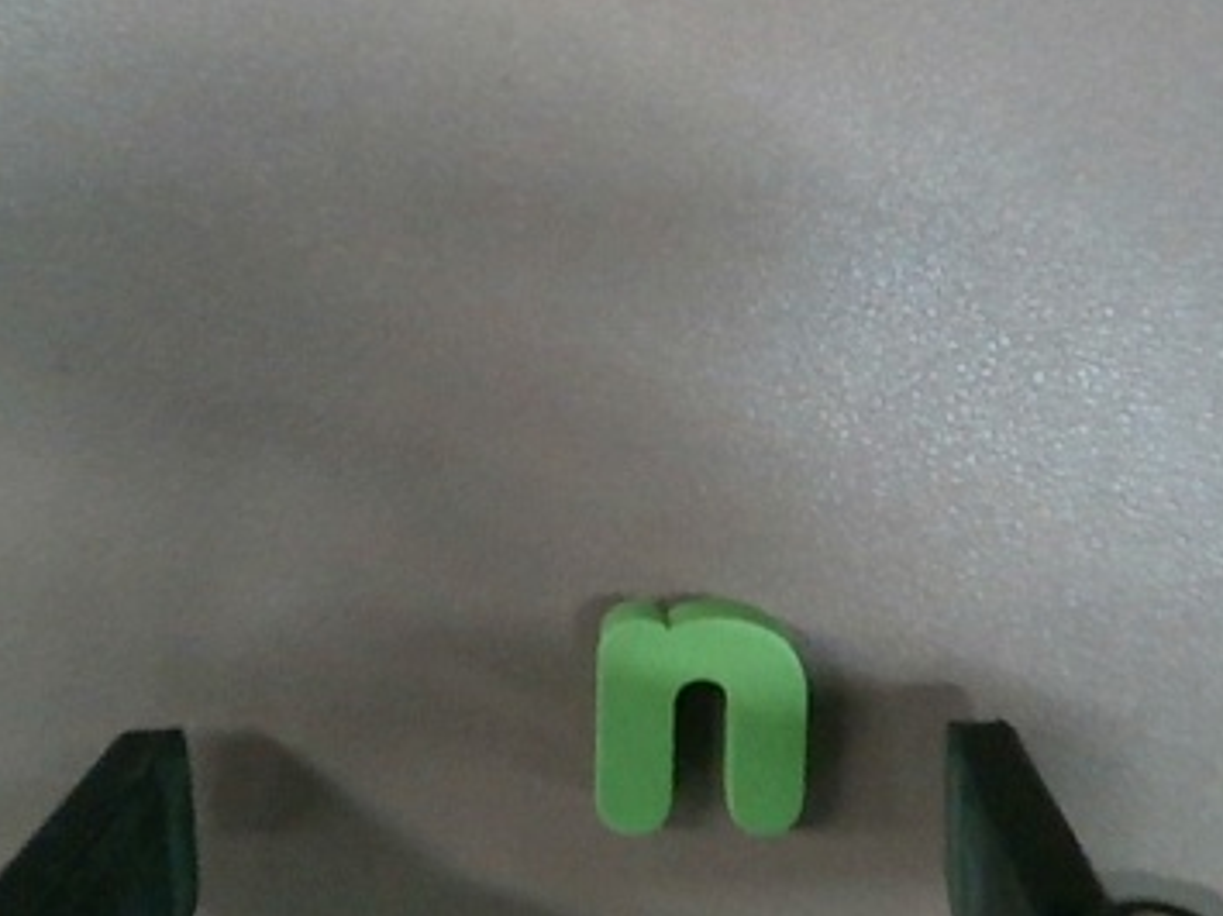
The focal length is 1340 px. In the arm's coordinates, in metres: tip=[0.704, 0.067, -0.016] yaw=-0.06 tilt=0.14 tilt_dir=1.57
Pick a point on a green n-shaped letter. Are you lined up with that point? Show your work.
Green n-shaped letter: at (714, 642)
Spot straight below the gripper: (570, 752)
Gap right in the image ≈ 0.017 m
Gap up in the image ≈ 0.018 m
Image right, in the arm's axes = (cos(yaw), sin(yaw)) = (cos(-0.06), sin(-0.06)) = (0.998, -0.060)
Image up, in the arm's axes = (-sin(yaw), cos(yaw)) = (0.060, 0.998)
Move = gap right * image right + gap up * image up = 0.017 * (0.998, -0.060) + 0.018 * (0.060, 0.998) = (0.018, 0.017) m
Goal = tip + move = (0.704, 0.067) + (0.018, 0.017) = (0.722, 0.084) m
Length of the move = sqrt(0.018^2 + 0.017^2) = 0.025 m
Lined up (within 0.02 m)? 0.025 >= 0.02, so no
